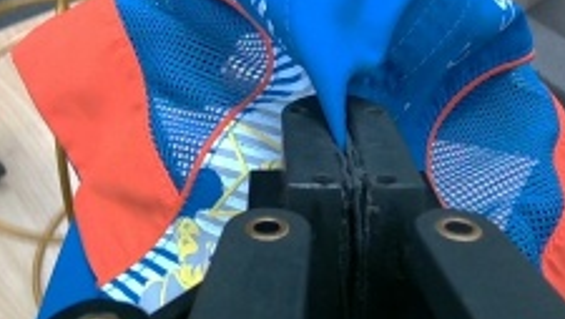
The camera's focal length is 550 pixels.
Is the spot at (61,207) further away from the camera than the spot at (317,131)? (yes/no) yes
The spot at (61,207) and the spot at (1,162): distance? about 7 cm
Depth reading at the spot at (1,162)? about 47 cm
